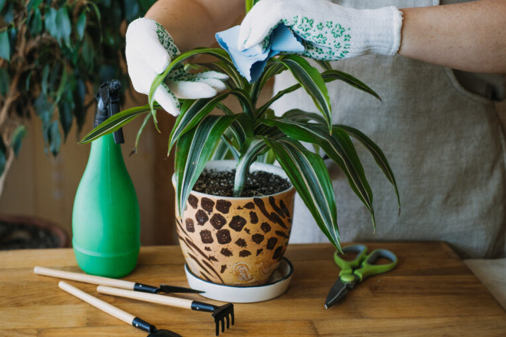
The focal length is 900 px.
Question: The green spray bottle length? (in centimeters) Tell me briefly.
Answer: Maybe 27.2 cm.

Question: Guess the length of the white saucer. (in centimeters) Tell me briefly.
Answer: Maybe 13.6 cm.

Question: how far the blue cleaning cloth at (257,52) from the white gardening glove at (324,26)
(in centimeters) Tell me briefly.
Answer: I'd say 9.2 cm.

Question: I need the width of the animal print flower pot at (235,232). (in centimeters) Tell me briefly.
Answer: I'd put it at 16.3 cm.

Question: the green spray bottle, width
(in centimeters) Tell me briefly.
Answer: About 8.9 cm across.

